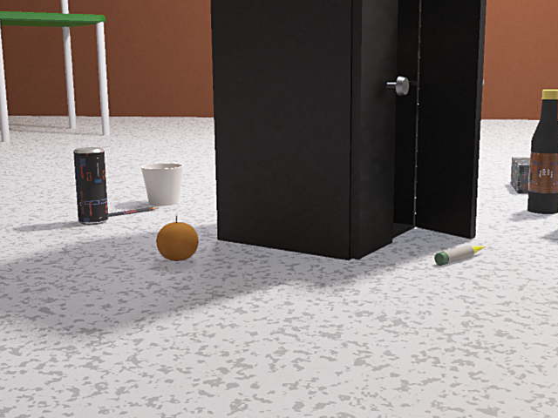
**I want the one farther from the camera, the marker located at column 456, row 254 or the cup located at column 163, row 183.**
cup

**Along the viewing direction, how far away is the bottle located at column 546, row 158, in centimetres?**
132

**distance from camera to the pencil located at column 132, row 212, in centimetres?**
138

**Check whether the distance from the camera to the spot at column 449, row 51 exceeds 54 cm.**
yep

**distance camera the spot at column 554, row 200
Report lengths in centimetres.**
134

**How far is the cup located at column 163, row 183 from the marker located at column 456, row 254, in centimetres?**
65

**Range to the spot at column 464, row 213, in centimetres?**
116

